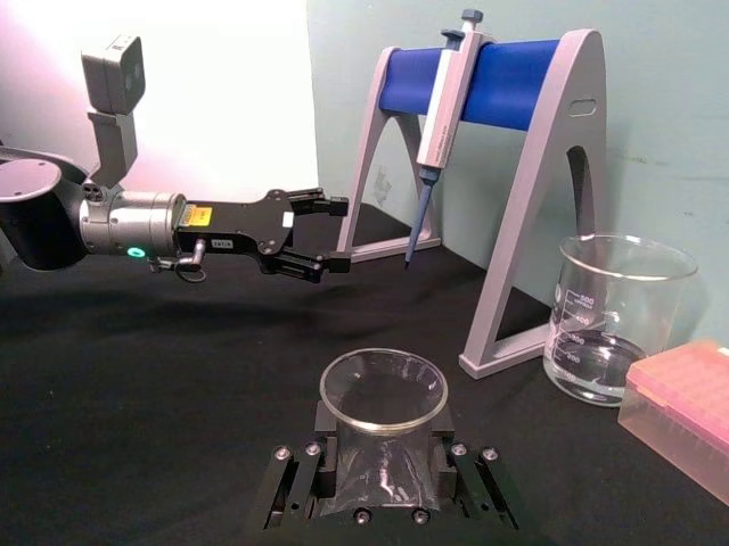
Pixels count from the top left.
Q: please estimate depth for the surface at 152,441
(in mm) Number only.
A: 330
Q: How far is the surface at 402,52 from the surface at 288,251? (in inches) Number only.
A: 11.7
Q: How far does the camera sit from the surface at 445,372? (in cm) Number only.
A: 40.2
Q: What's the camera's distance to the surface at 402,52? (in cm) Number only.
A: 51.8
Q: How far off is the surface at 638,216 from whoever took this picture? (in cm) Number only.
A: 39.5
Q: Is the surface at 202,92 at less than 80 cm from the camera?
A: No
